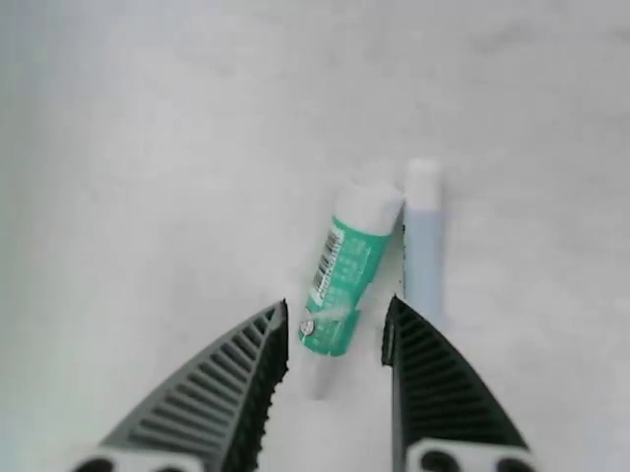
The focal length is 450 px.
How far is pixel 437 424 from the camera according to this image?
0.09 meters

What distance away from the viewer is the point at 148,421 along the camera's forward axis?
89 millimetres

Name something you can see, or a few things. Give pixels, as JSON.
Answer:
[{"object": "pale blue stick", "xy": [421, 245]}, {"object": "green glue stick", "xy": [346, 276]}]

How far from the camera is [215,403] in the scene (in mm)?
93

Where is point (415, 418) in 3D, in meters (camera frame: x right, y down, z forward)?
(0.023, 0.038, 0.090)

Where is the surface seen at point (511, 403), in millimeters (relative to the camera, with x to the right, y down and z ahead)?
(75, 63, 163)

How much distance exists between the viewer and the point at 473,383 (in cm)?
9.8

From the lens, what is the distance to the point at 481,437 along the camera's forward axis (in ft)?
0.28

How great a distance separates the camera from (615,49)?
0.12 meters

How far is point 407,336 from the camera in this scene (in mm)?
115

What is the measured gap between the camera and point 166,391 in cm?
9.6
